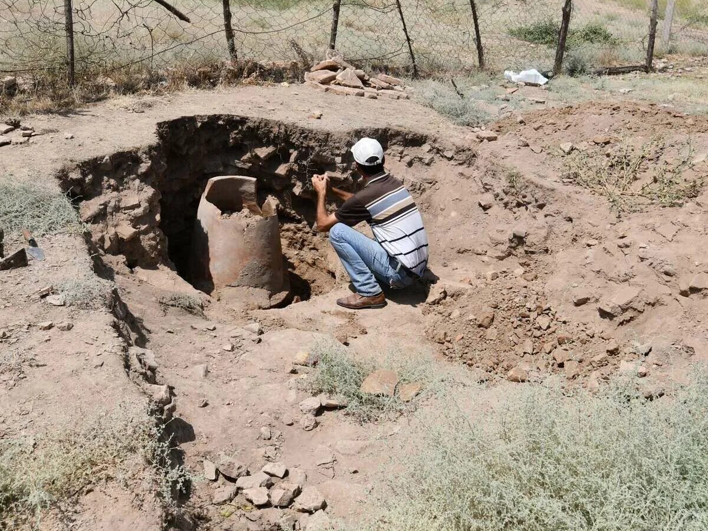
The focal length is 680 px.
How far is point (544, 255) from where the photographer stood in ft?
18.5

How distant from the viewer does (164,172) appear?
6476 millimetres

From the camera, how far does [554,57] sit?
11.2 meters

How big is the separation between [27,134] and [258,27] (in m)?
5.73

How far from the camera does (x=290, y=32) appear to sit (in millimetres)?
10634

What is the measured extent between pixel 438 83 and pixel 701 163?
161 inches

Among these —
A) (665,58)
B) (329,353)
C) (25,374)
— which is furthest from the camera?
(665,58)

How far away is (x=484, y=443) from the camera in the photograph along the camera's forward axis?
2.84 m

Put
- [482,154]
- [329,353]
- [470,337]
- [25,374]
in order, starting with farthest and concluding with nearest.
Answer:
1. [482,154]
2. [470,337]
3. [329,353]
4. [25,374]

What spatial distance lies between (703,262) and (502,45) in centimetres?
841

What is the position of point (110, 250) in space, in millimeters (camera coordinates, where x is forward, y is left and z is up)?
(5228, 1903, 117)

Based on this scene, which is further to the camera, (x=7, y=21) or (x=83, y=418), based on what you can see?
(x=7, y=21)

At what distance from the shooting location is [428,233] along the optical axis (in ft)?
21.4

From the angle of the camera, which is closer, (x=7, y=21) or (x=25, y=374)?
(x=25, y=374)

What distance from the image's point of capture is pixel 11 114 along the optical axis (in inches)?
249

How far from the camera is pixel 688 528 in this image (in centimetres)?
237

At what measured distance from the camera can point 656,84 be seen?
9525mm

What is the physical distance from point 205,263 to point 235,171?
1.32 meters

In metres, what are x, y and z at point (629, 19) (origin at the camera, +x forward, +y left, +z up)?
(15.70, -6.19, 5.55)

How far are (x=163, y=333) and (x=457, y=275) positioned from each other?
272cm

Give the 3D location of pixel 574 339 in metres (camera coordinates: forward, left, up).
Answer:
(4.77, -1.49, -0.50)

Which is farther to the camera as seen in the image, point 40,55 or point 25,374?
point 40,55

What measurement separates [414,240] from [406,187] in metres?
1.37
